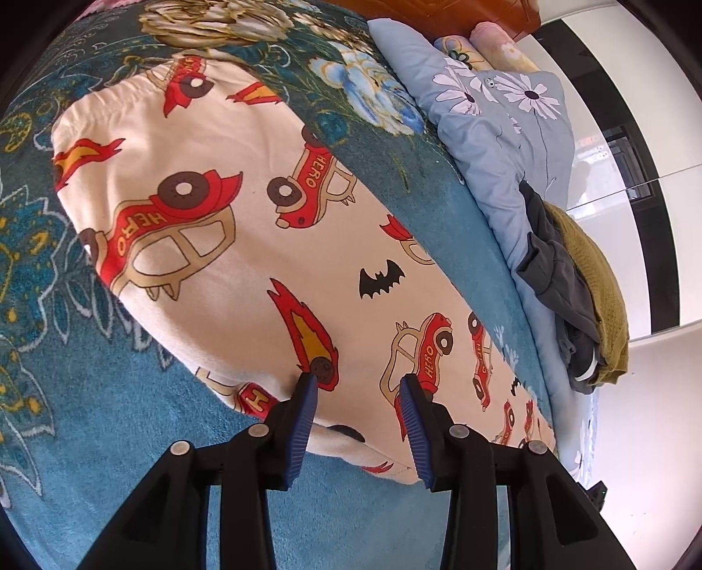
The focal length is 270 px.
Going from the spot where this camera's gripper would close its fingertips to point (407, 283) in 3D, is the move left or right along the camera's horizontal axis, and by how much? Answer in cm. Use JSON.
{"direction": "right", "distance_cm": 3.6}

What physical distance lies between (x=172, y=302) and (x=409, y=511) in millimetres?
213

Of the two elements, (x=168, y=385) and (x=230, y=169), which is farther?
(x=230, y=169)

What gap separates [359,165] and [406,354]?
163mm

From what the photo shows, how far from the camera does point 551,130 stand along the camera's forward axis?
0.526 metres

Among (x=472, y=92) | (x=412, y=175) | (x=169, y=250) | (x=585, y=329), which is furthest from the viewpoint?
(x=472, y=92)

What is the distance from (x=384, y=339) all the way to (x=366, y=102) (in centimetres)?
27.8

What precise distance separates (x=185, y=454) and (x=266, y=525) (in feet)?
0.109

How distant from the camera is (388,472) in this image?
0.144 m

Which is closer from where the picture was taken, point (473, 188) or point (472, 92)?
point (473, 188)

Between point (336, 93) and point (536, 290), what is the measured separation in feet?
1.266

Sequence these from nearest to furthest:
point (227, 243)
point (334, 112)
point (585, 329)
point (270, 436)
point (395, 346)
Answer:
point (270, 436), point (227, 243), point (395, 346), point (334, 112), point (585, 329)

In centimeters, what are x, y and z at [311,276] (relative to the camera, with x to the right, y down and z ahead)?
(-2.3, -1.7, 14.0)

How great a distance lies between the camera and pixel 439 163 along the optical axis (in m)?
0.314

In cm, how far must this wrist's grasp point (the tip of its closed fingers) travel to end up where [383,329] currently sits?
3.9

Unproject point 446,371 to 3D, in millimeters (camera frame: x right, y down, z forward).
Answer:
(66, 45, 183)

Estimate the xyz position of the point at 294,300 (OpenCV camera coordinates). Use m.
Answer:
(-0.029, -0.004, 0.129)

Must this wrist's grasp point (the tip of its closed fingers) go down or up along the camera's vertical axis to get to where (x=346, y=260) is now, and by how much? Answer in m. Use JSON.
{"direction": "up", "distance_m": 0.063}

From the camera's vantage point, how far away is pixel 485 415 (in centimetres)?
20.3

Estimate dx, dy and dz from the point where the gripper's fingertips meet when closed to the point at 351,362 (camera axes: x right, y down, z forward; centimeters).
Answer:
(-0.1, -0.7, 0.9)

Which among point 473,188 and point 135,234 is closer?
point 135,234

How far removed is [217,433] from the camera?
0.105 meters

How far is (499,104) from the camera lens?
466mm

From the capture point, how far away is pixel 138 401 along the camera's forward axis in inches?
3.34

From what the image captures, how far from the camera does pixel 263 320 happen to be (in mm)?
116

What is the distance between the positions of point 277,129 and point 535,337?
47.9cm

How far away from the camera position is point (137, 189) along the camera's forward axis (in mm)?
87
